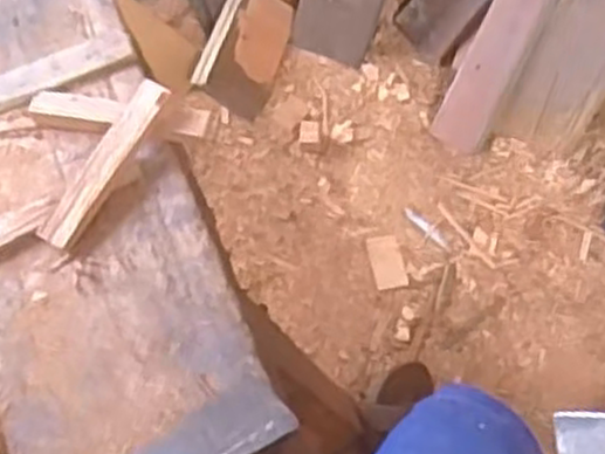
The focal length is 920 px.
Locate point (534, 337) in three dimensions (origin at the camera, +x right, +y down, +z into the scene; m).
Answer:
(0.327, 0.157, 1.270)

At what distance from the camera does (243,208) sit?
139.1cm

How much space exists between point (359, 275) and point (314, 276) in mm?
66

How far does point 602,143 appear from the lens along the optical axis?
1.351 m

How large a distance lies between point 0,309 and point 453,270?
2.369 ft

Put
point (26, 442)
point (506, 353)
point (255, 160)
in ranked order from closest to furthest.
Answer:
1. point (26, 442)
2. point (506, 353)
3. point (255, 160)

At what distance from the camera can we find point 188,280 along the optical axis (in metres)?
0.734

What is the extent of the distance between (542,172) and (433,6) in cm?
32.4

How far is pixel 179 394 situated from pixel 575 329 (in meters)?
0.753

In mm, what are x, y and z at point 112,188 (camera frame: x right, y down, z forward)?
(-149, -31, 772)

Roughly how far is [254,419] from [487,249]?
2.489 ft

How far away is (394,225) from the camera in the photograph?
1363 mm

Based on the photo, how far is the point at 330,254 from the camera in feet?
4.463

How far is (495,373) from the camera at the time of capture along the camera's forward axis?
1.250 meters

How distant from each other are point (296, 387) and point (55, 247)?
329mm

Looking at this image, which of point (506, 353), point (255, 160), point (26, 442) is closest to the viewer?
point (26, 442)

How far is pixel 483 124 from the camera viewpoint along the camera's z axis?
1365mm

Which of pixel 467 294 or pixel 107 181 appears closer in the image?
pixel 107 181

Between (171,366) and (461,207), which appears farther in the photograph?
(461,207)

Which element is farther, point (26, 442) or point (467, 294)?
point (467, 294)

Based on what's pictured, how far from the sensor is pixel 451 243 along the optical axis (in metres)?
1.337

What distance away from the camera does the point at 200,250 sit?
747 mm

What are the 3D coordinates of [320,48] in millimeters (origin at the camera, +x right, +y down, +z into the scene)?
(29, -283, 1455)
